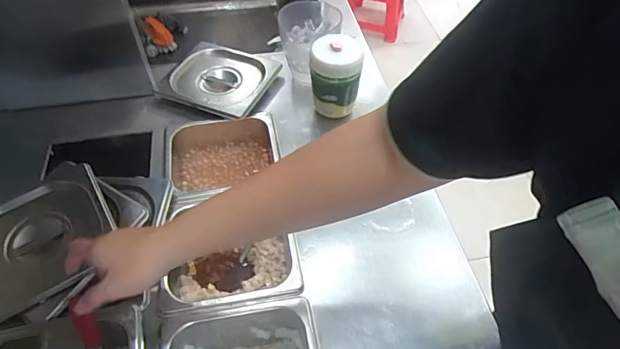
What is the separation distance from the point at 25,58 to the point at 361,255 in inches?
25.34

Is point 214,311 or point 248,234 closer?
point 248,234

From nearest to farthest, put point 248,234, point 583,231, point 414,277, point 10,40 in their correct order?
point 583,231, point 248,234, point 414,277, point 10,40

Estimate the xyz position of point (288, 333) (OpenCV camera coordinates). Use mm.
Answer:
(-27, 197, 545)

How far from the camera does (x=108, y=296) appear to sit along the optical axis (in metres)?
0.414

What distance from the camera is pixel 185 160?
0.717 meters

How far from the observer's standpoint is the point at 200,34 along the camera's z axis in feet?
4.681

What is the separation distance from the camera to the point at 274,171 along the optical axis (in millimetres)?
389

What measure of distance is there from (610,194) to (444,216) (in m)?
0.371

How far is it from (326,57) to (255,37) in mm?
960

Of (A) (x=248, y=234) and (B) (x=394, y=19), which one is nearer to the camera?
(A) (x=248, y=234)

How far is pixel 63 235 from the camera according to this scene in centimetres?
54.3

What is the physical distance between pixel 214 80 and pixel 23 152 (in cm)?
33.3

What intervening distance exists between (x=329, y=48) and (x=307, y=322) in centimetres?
37.7

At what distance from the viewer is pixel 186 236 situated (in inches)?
15.44

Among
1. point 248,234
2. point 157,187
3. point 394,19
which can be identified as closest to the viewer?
point 248,234

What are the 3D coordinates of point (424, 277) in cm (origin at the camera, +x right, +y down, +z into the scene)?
(13.9, 12.5, 53.7)

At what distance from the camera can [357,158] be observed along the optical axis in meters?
0.370

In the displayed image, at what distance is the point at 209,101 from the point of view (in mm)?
723

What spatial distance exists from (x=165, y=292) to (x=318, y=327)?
0.607 ft

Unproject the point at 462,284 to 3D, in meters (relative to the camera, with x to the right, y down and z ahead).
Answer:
(0.182, 0.131, 0.525)

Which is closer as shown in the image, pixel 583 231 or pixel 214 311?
pixel 583 231

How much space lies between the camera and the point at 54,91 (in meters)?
0.721
